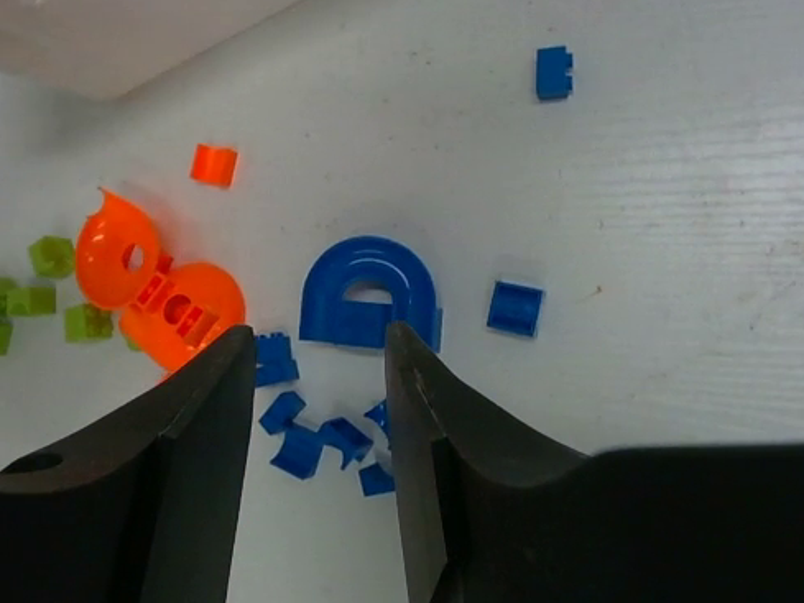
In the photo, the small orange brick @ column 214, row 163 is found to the left of the gripper.
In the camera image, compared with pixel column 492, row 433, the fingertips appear higher.
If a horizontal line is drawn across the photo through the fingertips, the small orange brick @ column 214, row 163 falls above it.
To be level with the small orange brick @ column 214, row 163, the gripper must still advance 12.8 centimeters.
